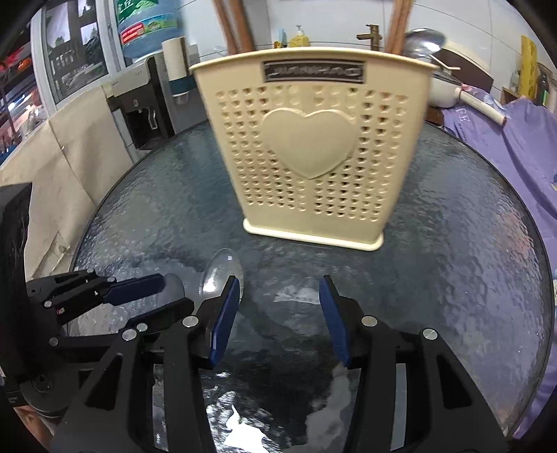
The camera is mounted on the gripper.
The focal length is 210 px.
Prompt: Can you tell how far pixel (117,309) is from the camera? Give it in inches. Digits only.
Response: 6.3

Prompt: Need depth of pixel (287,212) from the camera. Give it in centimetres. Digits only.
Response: 17.8

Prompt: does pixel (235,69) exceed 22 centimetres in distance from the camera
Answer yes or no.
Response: no

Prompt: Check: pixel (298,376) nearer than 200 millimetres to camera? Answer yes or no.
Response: yes

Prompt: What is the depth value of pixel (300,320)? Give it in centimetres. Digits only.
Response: 15.0

